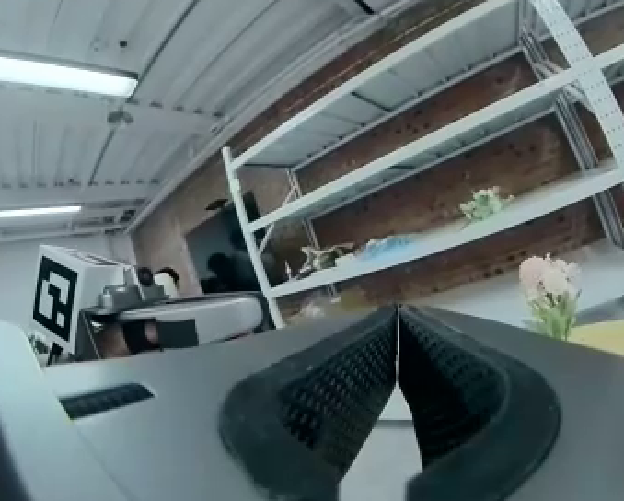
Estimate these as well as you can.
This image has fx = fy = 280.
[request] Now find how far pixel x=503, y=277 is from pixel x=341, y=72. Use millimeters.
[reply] Straight line: 1882 millimeters.
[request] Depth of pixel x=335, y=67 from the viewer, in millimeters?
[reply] Its depth is about 1885 millimeters.
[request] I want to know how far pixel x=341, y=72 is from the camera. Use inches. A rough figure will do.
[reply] About 73 inches.
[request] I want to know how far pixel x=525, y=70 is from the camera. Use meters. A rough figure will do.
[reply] Estimated at 1.06 meters.
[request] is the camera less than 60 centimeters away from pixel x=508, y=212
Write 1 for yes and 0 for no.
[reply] 0
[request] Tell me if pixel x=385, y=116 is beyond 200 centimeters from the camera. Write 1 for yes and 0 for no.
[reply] 0
